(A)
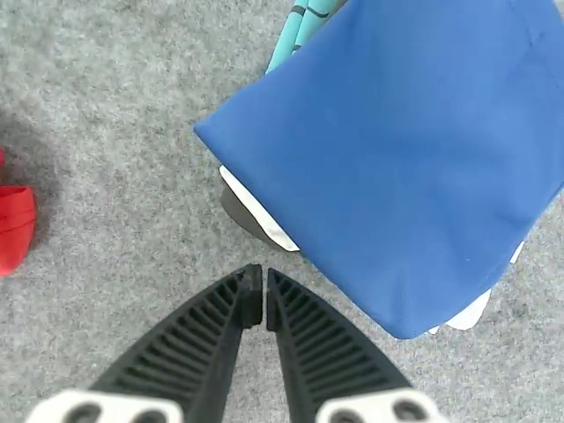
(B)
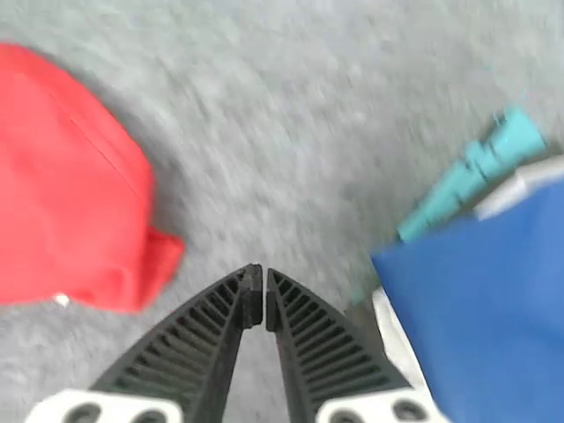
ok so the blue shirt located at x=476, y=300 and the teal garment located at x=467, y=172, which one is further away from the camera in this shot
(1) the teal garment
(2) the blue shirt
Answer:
1
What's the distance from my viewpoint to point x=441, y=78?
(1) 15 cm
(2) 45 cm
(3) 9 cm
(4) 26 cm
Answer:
4
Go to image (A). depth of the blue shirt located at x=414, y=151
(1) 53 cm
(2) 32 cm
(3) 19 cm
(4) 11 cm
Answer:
3
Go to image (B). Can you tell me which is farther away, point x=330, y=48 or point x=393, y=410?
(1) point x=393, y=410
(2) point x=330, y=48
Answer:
2
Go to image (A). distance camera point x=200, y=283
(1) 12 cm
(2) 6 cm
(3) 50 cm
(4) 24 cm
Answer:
4
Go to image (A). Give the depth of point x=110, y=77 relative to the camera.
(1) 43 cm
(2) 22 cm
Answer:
2
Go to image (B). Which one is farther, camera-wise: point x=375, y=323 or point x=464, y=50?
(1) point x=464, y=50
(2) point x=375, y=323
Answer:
1
